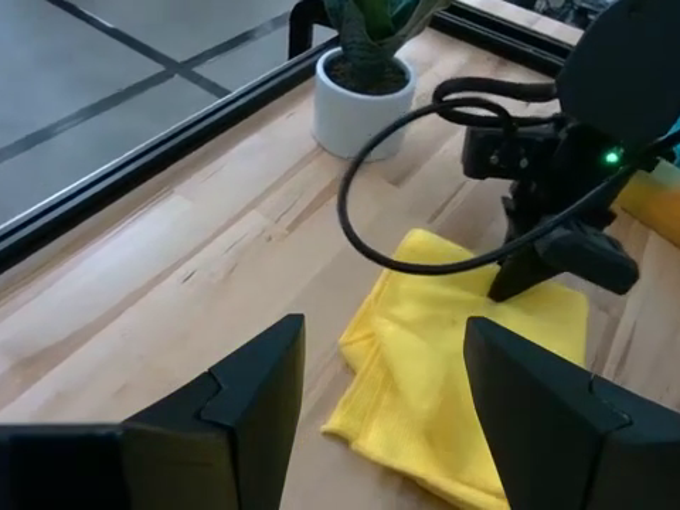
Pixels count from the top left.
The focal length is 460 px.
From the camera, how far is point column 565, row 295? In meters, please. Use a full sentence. Measured from the camera, point column 565, row 295 is 0.375 m away.
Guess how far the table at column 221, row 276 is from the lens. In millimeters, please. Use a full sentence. Seen from the camera, the table at column 221, row 276 lies at a depth of 370 mm.
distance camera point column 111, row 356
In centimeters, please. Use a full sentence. From the lens, point column 111, row 356 is about 31.9 cm away.
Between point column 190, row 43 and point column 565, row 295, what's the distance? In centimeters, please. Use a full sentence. As the crow flies, point column 190, row 43 to point column 565, row 295 is 253.9 cm.
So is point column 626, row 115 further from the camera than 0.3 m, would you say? No.
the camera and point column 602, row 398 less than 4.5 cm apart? No.
